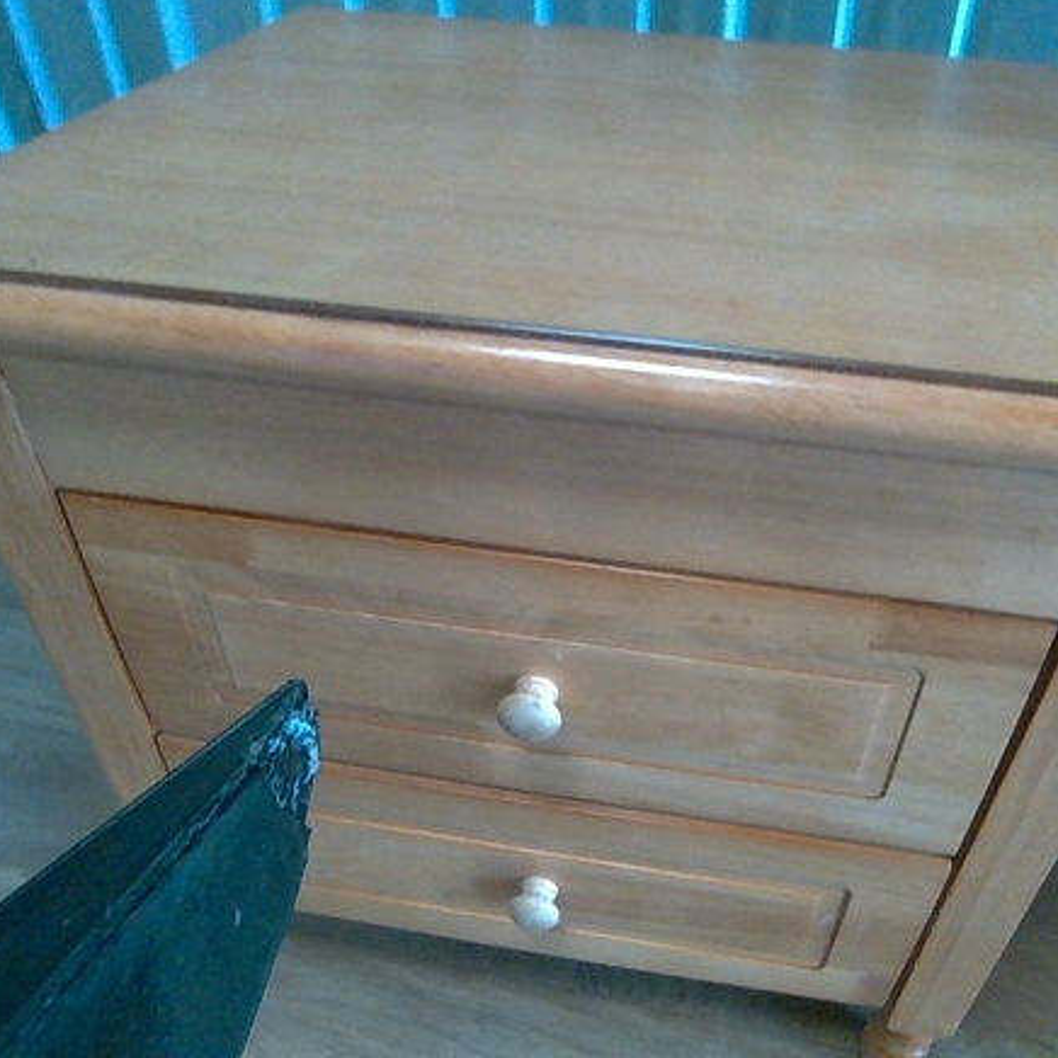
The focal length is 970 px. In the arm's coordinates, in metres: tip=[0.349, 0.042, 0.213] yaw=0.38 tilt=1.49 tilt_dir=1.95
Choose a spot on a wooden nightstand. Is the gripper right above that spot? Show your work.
Wooden nightstand: pixel (712, 445)
Where the gripper would land: (664, 981)
Gap right in the picture ≈ 0.024 m
Gap up in the picture ≈ 0.184 m
Picture right, in the arm's axes = (cos(yaw), sin(yaw)) = (cos(0.38), sin(0.38)) = (0.929, 0.371)
Picture up, in the arm's axes = (-sin(yaw), cos(yaw)) = (-0.371, 0.929)
Move = gap right · picture right + gap up · picture up = 0.024 · (0.929, 0.371) + 0.184 · (-0.371, 0.929) = (-0.046, 0.180) m
Target = tip + move = (0.349, 0.042) + (-0.046, 0.180) = (0.303, 0.222) m
Length of the move = √((-0.046)² + 0.180²) = 0.186 m
Lined up (within 0.02 m)? 0.186 ≥ 0.02, so no
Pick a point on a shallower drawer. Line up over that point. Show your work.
Shallower drawer: pixel (760, 911)
Where the gripper would land: (664, 981)
Gap right in the picture ≈ 0.071 m
Gap up in the picture ≈ 0.202 m
Picture right, in the arm's axes = (cos(yaw), sin(yaw)) = (cos(0.38), sin(0.38)) = (0.929, 0.371)
Picture up, in the arm's axes = (-sin(yaw), cos(yaw)) = (-0.371, 0.929)
Move = gap right · picture right + gap up · picture up = 0.071 · (0.929, 0.371) + 0.202 · (-0.371, 0.929) = (-0.009, 0.214) m
Target = tip + move = (0.349, 0.042) + (-0.009, 0.214) = (0.340, 0.256) m
Length of the move = √((-0.009)² + 0.214²) = 0.214 m
Already lined up (within 0.02 m)? 0.214 ≥ 0.02, so no
